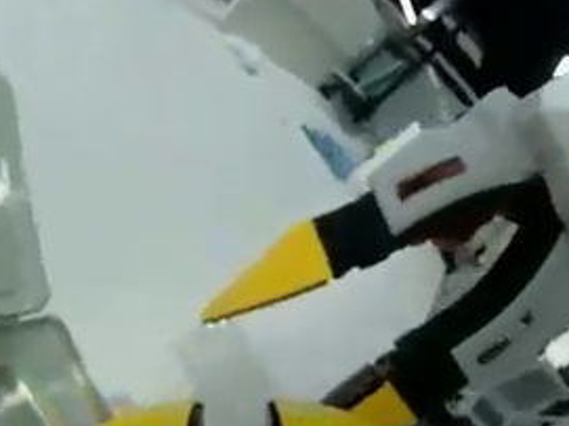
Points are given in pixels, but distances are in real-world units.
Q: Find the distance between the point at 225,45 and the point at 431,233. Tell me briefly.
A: Best guess: 93.2 cm.
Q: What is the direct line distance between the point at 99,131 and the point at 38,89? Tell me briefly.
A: Best guess: 6.6 cm.
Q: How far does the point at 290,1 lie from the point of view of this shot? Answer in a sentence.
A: The camera is 111.5 cm from the point at 290,1.
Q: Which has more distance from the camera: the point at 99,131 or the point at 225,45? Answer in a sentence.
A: That's the point at 225,45.
